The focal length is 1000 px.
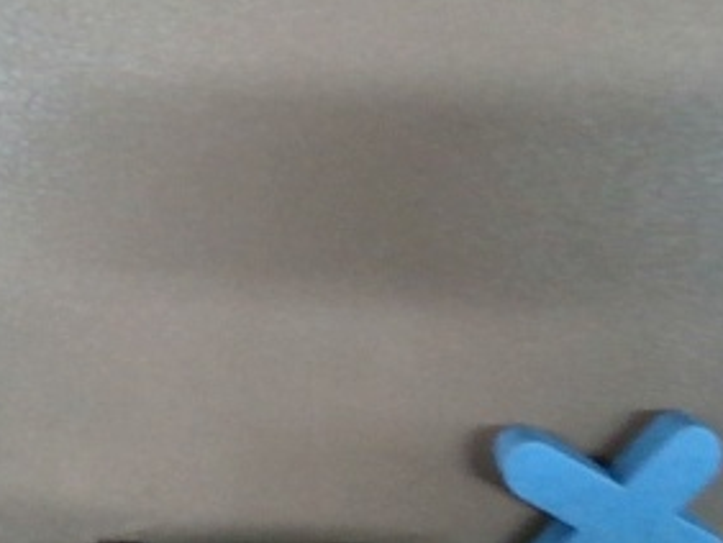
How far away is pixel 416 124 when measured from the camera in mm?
147

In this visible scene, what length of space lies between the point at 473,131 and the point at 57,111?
0.201ft

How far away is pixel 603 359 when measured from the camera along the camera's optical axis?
0.508 feet

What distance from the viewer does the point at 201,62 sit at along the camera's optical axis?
0.143 metres

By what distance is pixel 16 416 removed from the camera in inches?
5.82

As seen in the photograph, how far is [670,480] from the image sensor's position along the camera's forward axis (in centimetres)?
15.1

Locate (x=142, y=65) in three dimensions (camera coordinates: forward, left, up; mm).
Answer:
(143, 32, 30)

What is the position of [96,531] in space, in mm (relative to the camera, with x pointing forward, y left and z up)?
(151, 41, -40)

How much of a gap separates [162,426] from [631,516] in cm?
7.1

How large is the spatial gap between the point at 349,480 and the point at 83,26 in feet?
0.259

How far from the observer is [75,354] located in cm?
14.7

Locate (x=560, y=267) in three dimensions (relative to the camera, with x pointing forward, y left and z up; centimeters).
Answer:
(15.2, -3.0, 0.1)

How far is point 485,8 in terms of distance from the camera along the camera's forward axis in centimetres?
14.6

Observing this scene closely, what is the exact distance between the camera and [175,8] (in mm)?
142

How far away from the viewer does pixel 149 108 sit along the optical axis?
0.144 metres

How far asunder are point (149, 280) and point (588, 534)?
0.247 feet

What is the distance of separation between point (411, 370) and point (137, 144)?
0.053m
